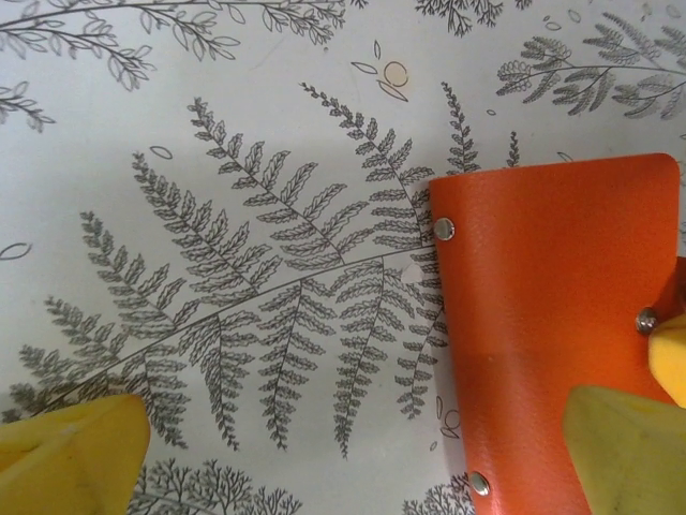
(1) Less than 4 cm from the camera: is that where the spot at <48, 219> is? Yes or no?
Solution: No.
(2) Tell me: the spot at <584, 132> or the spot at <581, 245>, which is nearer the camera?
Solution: spot at <581, 245>
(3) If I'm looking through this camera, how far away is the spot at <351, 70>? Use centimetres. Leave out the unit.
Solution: 11.6
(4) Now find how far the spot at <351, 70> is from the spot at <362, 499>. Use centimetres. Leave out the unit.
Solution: 12.2
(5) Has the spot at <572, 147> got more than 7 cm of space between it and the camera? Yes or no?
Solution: Yes.
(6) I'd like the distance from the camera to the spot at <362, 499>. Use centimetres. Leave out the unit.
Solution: 12.0
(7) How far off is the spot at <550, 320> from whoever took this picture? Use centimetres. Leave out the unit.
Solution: 11.7
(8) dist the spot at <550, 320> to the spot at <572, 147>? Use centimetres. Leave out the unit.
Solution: 6.4
